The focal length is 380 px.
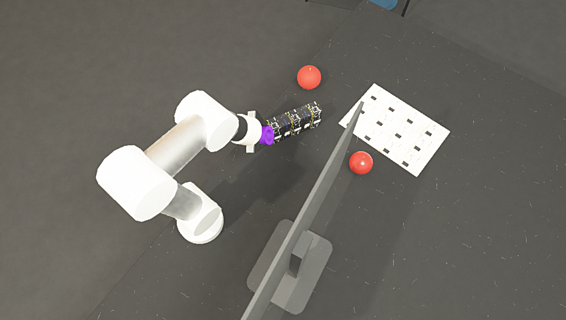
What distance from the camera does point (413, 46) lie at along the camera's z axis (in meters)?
1.404

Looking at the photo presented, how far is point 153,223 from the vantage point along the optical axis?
1.734 meters

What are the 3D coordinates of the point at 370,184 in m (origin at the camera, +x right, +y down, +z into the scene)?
(0.265, 0.074, 1.163)

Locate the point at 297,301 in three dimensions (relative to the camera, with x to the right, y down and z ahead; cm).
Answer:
(3.8, 37.2, 100.4)

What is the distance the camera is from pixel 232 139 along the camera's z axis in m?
0.933

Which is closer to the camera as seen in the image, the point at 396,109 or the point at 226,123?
the point at 226,123

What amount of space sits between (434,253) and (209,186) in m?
0.675

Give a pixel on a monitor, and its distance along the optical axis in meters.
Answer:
(318, 254), 1.059 meters

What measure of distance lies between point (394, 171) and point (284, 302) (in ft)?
1.693

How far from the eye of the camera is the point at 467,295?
1028mm

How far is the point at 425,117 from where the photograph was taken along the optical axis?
127.1 centimetres

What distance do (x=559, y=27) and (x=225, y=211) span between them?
2.378 metres

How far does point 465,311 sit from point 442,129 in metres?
0.557

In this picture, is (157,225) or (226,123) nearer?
(226,123)

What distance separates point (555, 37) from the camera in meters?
2.267

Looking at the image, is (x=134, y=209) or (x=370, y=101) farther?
(x=370, y=101)

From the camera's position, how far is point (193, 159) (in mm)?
1875

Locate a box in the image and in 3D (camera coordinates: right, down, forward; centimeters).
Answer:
[296, 121], at (3.9, -11.6, 115.6)

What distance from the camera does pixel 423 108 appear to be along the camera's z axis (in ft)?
4.222
